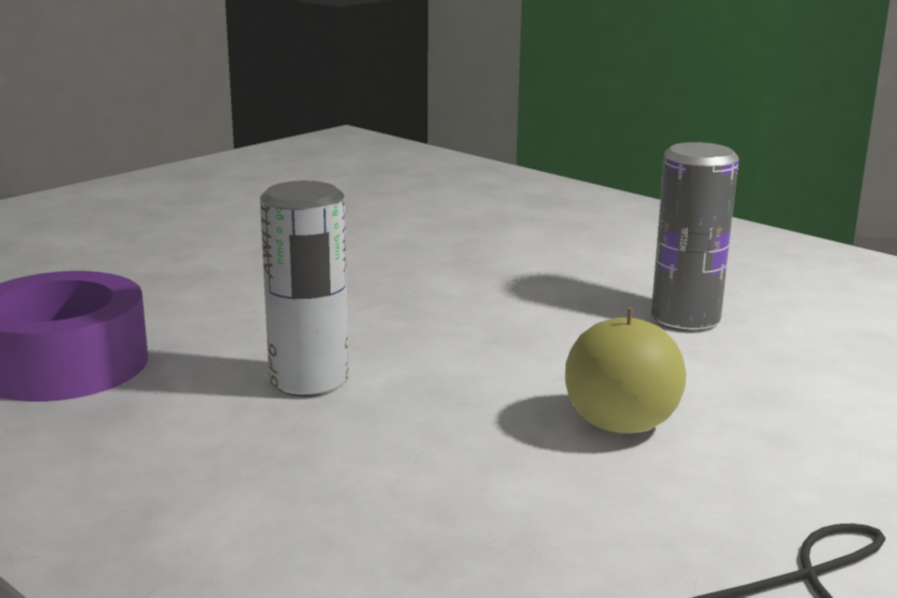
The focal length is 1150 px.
Operator: am i right that the spot at column 646, row 190 is further from camera than the can at column 305, row 287
Robot: yes
Operator: Between the spot at column 314, row 536 and the can at column 305, row 287, what's the distance? Give it in mm.
Robot: Best guess: 178 mm.
Operator: Estimate how far from the lens the spot at column 314, row 536 is. Give it in mm.
Robot: I'd estimate 600 mm.
Operator: depth from camera for the spot at column 287, row 107
Give it in mm.
Robot: That's 3459 mm.
Operator: Which one is deeper in the image, the spot at column 604, row 398 or the spot at column 893, row 249?
Robot: The spot at column 893, row 249 is farther.
Operator: What's the distance from my viewpoint to the spot at column 687, row 298? Give it in mm.
Robot: 846 mm from the camera.
Operator: please estimate depth for the spot at column 631, row 208
Give it in mm.
Robot: 1151 mm or so.
